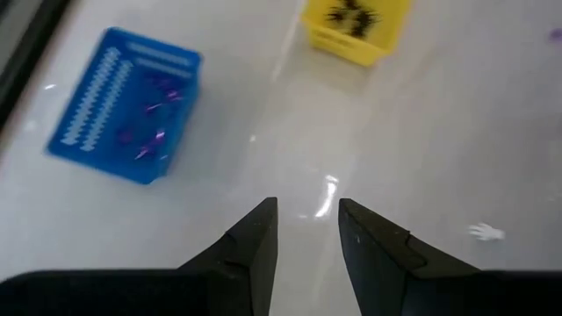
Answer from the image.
[request] Quick one: down or up in the image to get the gripper lined up with the yellow basket near column 363, row 51?
[reply] up
[request] Determine if the blue basket near column 118, row 134 sits right or left of the small white knobbly trinket in the picture.
[reply] left
[request] robot gripper, avoid the small white knobbly trinket: which vertical image direction?
[reply] up
[request] In the photo, is the small white knobbly trinket right or left of the yellow basket near column 363, row 51?
[reply] right
